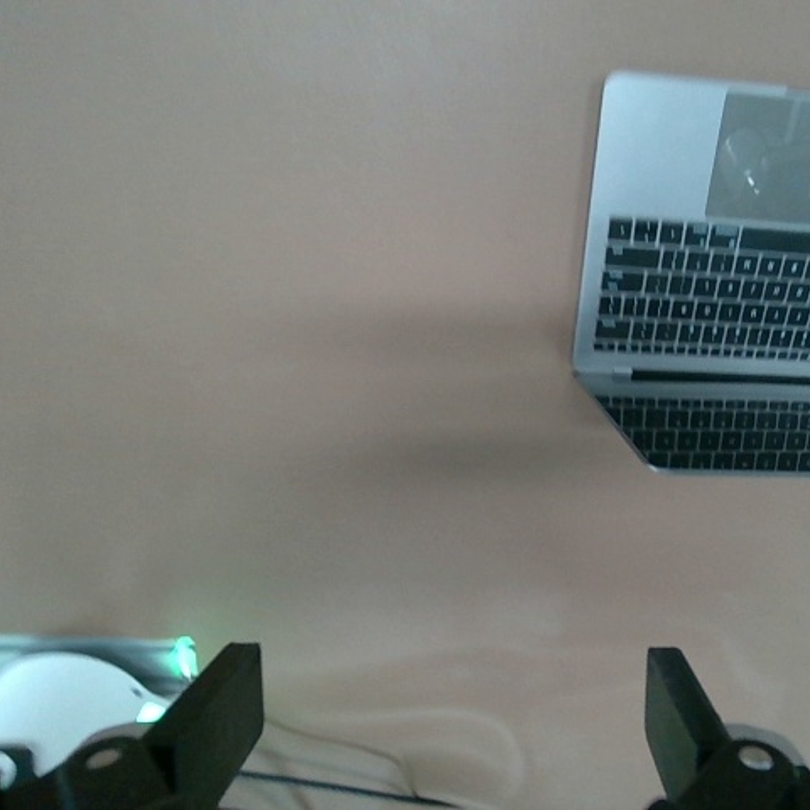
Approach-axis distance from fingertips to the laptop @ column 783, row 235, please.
331 mm or so.

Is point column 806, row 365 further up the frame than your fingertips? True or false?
True.

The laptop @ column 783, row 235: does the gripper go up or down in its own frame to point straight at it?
You'd move up.

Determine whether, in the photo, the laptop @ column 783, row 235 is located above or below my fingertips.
The laptop @ column 783, row 235 appears above the fingertips in the photo.

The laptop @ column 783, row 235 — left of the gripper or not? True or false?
False

